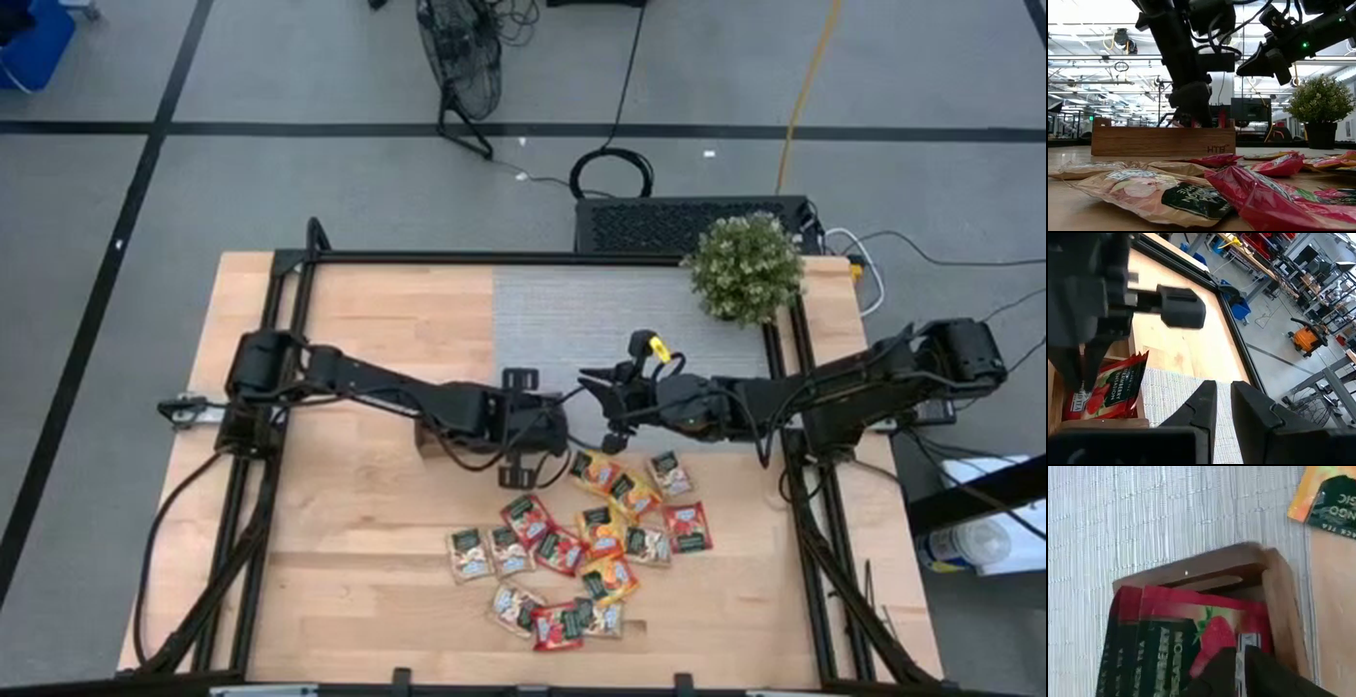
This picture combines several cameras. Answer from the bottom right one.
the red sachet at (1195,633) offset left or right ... left: 1.7 centimeters
